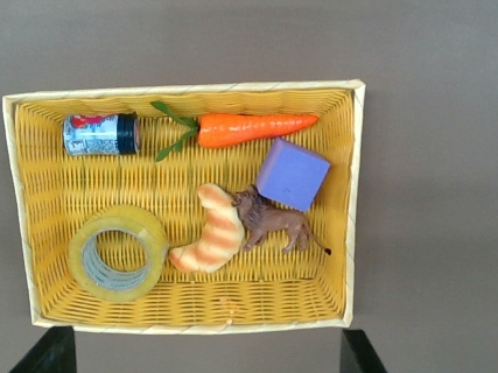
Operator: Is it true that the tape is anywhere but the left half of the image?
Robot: No
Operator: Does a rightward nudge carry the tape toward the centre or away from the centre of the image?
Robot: Toward the centre
